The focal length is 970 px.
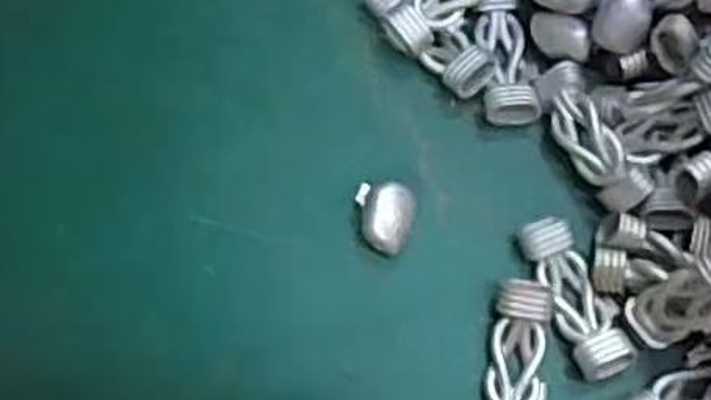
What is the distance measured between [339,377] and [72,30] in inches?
5.23

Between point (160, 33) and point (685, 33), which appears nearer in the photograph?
point (685, 33)

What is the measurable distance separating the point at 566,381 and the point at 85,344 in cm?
13.7

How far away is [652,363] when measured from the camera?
279 millimetres

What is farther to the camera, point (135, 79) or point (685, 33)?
point (135, 79)

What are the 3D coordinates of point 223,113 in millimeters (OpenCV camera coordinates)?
(-40, -26, 294)

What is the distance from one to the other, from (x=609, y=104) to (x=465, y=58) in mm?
43

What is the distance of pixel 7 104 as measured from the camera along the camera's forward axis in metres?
0.294

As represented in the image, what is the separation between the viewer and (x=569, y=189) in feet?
0.949

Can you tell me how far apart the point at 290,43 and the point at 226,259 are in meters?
0.069

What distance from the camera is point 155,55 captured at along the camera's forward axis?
0.971ft

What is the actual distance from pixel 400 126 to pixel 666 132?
7.7cm

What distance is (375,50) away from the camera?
29.7 centimetres

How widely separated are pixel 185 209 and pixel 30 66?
67mm

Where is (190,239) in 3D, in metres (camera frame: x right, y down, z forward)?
(-0.049, 0.011, 0.286)

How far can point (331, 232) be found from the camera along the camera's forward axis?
0.287 meters

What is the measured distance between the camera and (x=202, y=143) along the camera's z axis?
0.958ft

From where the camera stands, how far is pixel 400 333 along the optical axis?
282 millimetres

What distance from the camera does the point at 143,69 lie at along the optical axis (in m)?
0.295

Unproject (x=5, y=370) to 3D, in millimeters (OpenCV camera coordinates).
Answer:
(-100, 49, 280)
